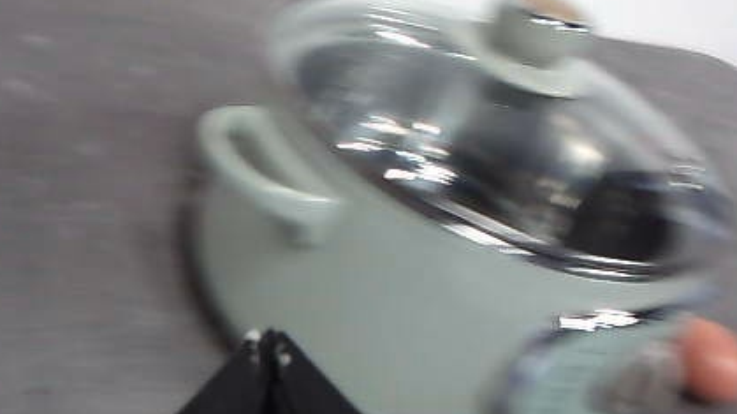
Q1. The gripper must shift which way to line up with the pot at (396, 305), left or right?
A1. right

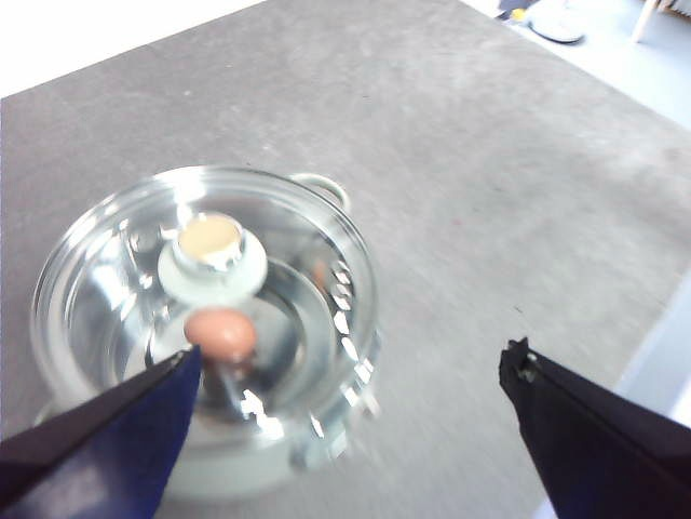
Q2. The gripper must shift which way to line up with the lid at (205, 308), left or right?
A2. left

